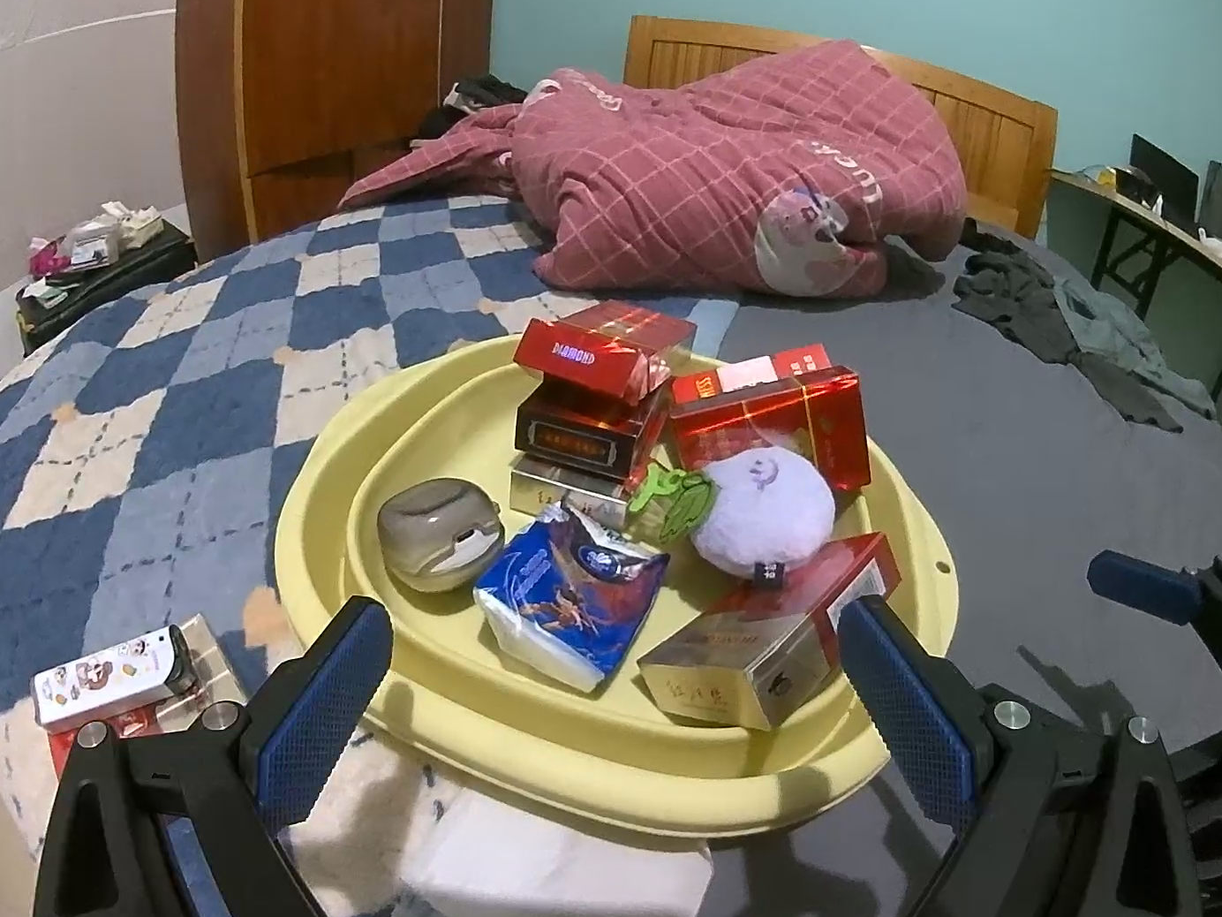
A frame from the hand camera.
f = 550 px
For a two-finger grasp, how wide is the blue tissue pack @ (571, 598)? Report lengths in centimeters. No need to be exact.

6

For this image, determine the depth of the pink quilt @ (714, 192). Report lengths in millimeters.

462

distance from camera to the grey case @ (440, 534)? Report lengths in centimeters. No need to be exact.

19

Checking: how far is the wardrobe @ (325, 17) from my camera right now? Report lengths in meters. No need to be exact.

0.93

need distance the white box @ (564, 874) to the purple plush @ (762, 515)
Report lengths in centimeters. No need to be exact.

14

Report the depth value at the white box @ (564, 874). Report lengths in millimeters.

125

